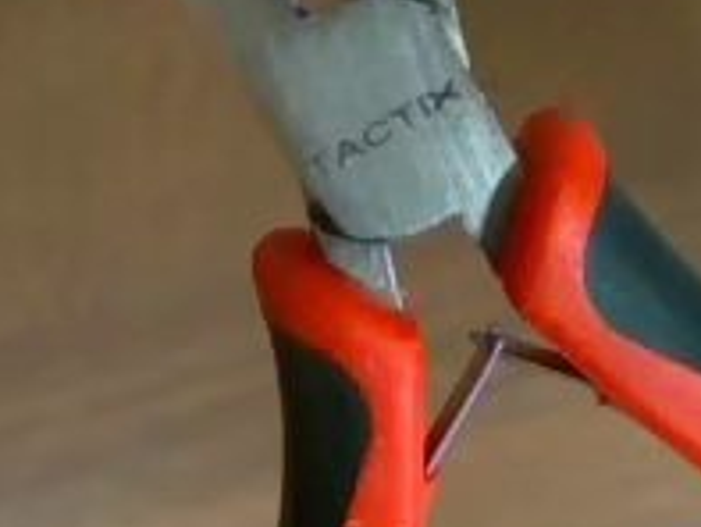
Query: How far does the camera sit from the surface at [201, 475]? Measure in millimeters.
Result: 245 millimeters.
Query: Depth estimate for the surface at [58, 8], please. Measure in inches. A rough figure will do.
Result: 9 inches.
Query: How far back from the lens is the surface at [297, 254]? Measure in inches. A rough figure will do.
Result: 3 inches.
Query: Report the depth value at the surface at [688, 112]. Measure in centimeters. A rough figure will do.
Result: 23 centimeters.
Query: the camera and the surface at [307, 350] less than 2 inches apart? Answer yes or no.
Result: No.
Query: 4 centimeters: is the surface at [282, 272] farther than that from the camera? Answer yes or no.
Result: Yes.
